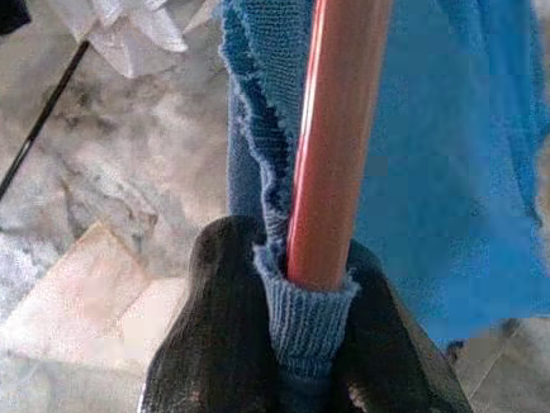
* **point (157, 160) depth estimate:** 39.4 inches
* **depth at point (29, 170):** 44.0 inches
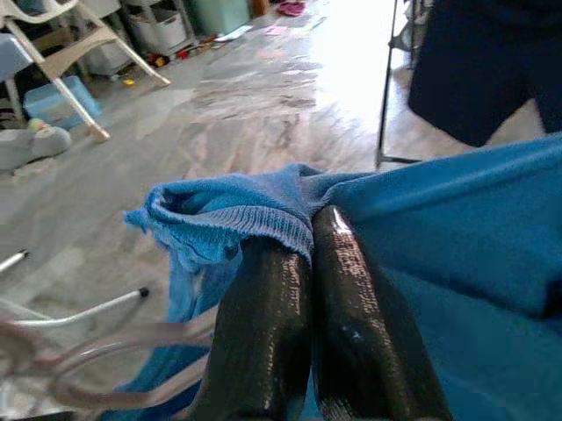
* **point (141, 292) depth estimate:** 40.6 inches
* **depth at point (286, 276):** 2.5 inches
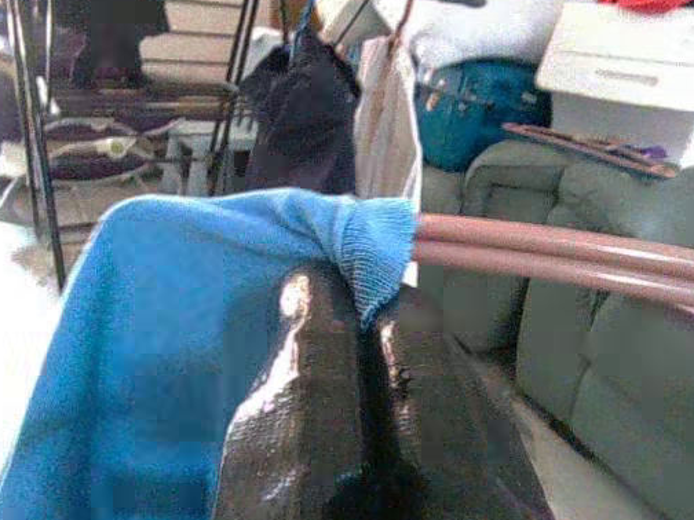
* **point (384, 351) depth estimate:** 2.8 inches
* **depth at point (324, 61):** 26.7 inches
